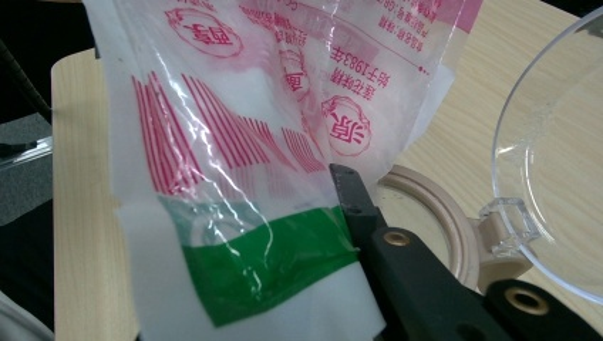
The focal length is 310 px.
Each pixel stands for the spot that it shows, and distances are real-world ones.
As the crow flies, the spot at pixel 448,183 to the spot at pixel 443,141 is 1.8in.
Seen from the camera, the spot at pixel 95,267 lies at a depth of 9.0in.
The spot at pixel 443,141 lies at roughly 10.7in from the camera.
